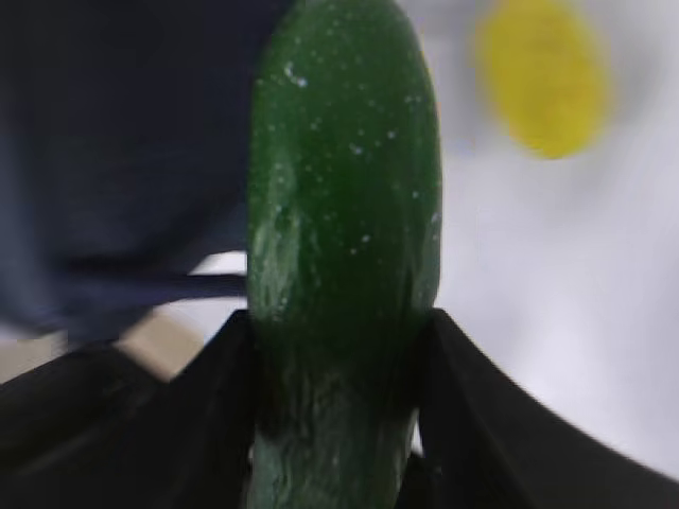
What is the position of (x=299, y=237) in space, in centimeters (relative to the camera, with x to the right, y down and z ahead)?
(-0.7, 0.0, 9.2)

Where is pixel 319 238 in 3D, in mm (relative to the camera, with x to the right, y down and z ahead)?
(-4, 1, 91)

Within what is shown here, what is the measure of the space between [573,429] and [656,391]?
0.223m

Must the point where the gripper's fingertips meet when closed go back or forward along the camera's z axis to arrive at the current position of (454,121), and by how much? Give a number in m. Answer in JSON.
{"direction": "forward", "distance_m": 0.138}

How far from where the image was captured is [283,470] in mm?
104

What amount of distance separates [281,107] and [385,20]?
0.077 ft

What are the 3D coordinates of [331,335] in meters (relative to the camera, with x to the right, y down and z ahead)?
(-0.002, 0.018, 0.095)

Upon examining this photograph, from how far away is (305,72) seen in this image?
0.292 feet

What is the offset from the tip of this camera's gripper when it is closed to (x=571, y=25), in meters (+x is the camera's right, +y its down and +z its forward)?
(0.089, -0.106, 0.080)

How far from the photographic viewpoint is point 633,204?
0.233 m

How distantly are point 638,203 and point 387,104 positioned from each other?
18.8 centimetres

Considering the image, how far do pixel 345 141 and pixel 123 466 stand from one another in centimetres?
5.7

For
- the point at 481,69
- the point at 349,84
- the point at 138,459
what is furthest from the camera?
the point at 481,69

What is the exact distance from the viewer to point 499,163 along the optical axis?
25.6cm

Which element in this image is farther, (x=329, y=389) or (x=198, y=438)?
(x=329, y=389)

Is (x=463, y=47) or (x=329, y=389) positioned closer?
(x=329, y=389)

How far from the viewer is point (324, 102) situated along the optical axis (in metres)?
0.088

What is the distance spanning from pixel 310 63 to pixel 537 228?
19.8 centimetres

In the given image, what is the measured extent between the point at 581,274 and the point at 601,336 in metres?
0.034

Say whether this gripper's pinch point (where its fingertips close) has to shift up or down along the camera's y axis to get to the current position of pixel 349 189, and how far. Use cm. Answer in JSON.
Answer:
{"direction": "up", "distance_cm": 3.3}

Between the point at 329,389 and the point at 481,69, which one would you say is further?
the point at 481,69

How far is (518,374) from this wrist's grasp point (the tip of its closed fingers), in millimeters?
201

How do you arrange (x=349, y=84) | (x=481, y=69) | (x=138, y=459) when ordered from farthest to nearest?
(x=481, y=69) → (x=349, y=84) → (x=138, y=459)

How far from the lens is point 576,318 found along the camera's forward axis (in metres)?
0.262

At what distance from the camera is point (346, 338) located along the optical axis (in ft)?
0.312

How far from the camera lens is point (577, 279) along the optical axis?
25.6 centimetres

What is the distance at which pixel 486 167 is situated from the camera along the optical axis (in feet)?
0.849
